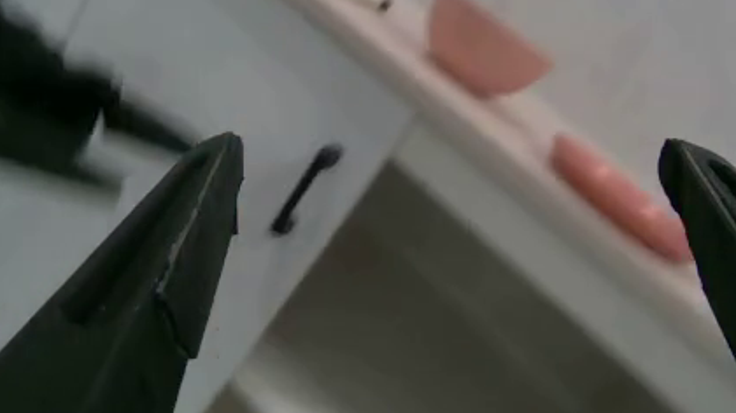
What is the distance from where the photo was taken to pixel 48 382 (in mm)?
72

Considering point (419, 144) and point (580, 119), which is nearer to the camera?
point (419, 144)

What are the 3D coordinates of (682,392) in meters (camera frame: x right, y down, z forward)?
(0.236, 0.140, 0.422)

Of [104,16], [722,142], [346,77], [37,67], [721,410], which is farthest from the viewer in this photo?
[722,142]

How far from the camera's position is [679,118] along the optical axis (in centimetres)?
91.4

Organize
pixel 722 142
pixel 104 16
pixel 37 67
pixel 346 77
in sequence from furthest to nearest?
1. pixel 722 142
2. pixel 104 16
3. pixel 346 77
4. pixel 37 67

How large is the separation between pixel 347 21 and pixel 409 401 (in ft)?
1.74

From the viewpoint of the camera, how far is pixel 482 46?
53.9 centimetres

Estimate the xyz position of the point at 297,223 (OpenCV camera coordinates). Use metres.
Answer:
(-0.067, 0.015, 0.558)

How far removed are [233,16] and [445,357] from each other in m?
0.61

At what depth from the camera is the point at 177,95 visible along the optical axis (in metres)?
0.60

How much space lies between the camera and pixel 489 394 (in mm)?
929

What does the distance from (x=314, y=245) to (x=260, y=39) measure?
204 mm

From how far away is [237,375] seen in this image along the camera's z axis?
2.063ft

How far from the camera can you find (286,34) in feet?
1.75

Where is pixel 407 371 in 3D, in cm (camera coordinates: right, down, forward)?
(5.9, 24.0, 85.3)

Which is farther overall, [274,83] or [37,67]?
[274,83]

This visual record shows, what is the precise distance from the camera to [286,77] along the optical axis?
1.776ft

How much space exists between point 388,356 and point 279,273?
33.9 cm

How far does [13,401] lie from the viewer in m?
0.07

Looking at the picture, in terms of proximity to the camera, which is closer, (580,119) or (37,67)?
(37,67)

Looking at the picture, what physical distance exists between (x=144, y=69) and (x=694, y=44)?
32.60 inches

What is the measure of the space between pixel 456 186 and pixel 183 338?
1.312ft
